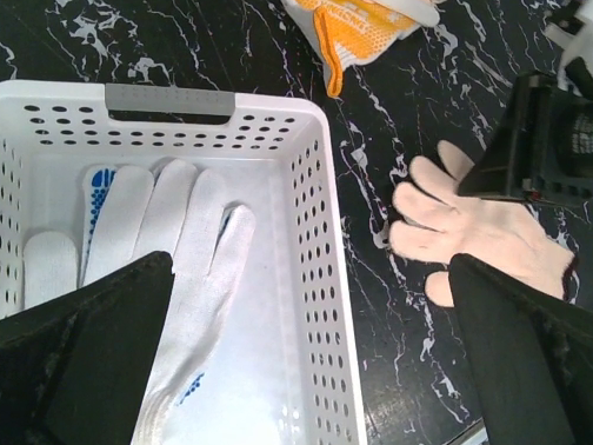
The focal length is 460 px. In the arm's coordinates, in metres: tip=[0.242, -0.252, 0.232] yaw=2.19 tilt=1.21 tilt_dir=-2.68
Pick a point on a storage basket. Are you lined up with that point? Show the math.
Storage basket: at (325, 366)
Spot straight below the gripper: (206, 310)
Offset right in the picture ≈ 0.079 m
Offset up in the picture ≈ -0.037 m
Picture right, in the arm's axes = (cos(yaw), sin(yaw)) = (cos(2.19), sin(2.19)) = (-0.580, 0.814)
Picture up, in the arm's axes = (-sin(yaw), cos(yaw)) = (-0.814, -0.580)
Move = offset right × picture right + offset up × picture up = 0.079 × (-0.580, 0.814) + (-0.037) × (-0.814, -0.580) = (-0.016, 0.086) m
Goal = tip + move = (0.242, -0.252) + (-0.016, 0.086) = (0.226, -0.166) m
Length of the move = √((-0.016)² + 0.086²) = 0.087 m
Lined up (within 0.02 m)? 0.087 ≥ 0.02, so no
